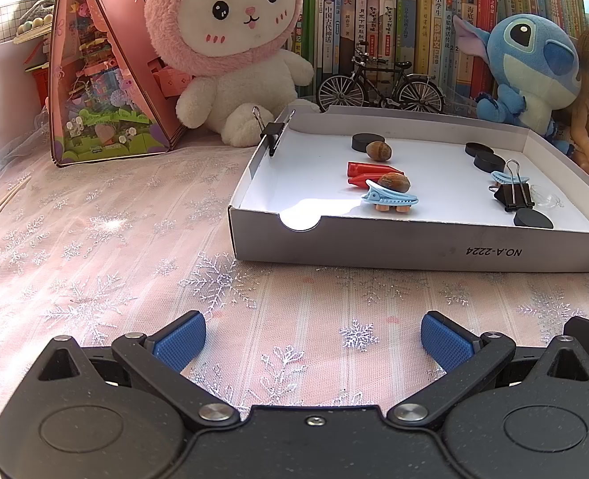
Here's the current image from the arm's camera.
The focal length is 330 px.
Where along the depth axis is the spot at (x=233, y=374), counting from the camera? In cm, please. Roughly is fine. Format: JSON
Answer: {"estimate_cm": 13}
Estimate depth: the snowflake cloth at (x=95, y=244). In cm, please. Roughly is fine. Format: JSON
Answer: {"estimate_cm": 21}
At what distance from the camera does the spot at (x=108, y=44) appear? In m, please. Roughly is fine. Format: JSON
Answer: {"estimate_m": 0.27}
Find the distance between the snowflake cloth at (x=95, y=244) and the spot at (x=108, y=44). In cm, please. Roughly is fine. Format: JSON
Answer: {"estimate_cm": 23}
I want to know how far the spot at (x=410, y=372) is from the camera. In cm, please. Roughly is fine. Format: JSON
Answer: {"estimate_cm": 13}
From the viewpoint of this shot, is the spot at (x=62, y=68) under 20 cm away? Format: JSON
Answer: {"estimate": false}
